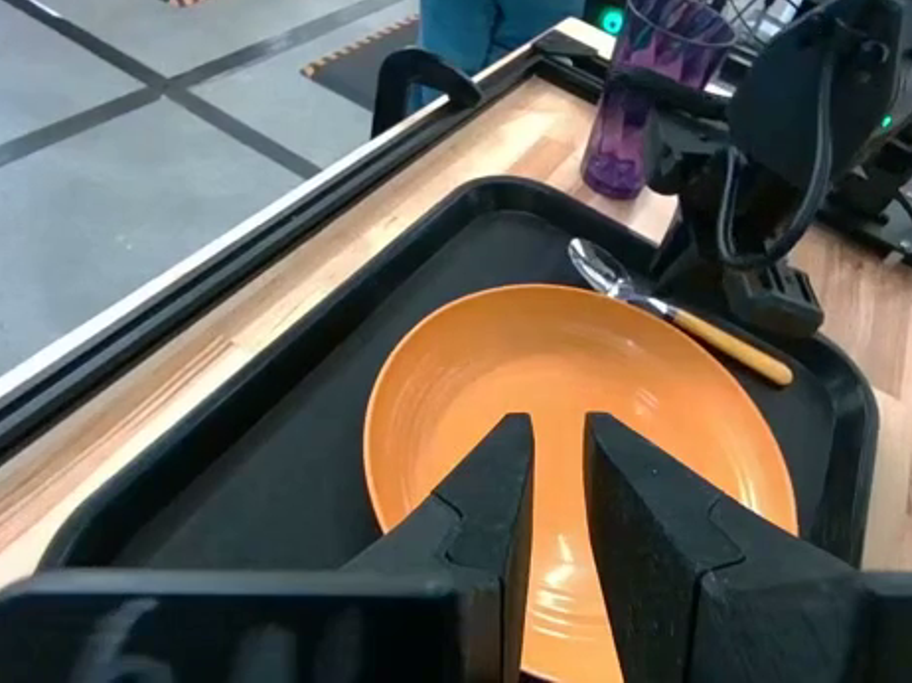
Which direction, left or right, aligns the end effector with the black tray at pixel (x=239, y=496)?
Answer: left
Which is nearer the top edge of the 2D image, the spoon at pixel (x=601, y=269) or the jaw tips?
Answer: The spoon at pixel (x=601, y=269)
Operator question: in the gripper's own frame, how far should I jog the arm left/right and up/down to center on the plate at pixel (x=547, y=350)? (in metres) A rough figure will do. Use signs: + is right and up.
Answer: 0.02, -0.10
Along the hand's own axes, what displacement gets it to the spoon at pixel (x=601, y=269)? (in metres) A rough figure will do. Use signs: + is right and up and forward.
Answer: 0.06, -0.07, 0.39
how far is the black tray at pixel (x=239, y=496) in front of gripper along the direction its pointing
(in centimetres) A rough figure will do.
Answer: 18
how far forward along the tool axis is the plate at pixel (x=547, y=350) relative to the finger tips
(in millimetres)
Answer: 304
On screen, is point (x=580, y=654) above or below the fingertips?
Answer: Below
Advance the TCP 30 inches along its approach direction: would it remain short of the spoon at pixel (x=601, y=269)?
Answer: Nope
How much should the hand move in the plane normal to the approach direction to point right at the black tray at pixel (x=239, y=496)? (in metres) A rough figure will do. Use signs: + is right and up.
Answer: -0.15, -0.13
